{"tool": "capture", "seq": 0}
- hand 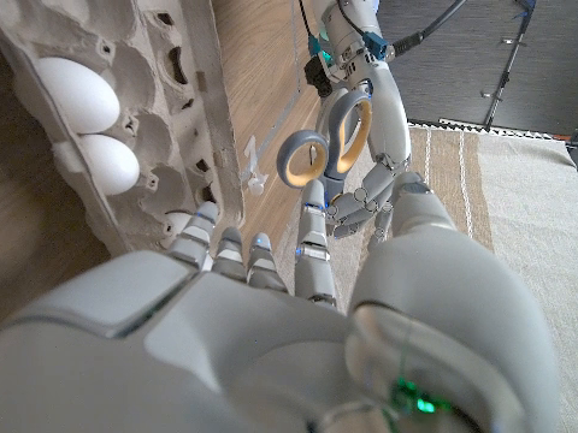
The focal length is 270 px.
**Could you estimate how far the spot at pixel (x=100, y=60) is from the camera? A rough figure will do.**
20 cm from the camera.

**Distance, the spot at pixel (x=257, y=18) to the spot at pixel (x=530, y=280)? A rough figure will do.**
That's roughly 75 cm.

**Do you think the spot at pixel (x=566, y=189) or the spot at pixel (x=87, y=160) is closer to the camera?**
Going with the spot at pixel (x=87, y=160).

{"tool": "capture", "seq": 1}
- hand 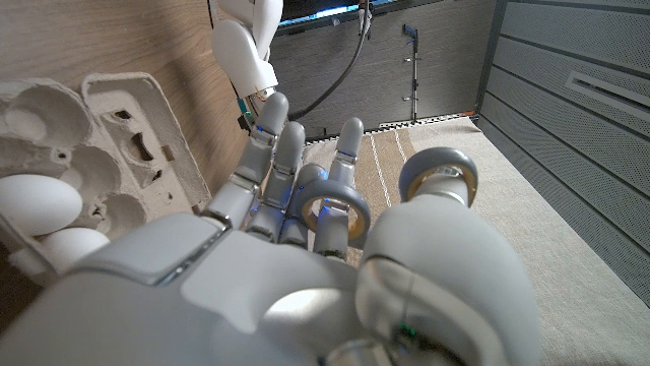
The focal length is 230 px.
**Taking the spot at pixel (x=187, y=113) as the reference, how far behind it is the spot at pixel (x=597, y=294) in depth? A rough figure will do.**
8 cm, approximately.

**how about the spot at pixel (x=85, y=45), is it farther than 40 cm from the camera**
No

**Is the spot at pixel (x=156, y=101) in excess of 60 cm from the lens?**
No

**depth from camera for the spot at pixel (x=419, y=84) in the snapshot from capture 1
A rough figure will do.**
Close to 201 cm.

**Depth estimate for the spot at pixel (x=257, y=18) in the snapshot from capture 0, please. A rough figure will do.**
The depth is 47 cm.

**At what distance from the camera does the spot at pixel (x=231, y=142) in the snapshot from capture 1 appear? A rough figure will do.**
I'd estimate 54 cm.

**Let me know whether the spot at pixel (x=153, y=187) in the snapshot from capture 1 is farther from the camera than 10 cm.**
Yes

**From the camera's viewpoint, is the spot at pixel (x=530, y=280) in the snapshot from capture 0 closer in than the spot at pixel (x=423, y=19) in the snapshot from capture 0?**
Yes

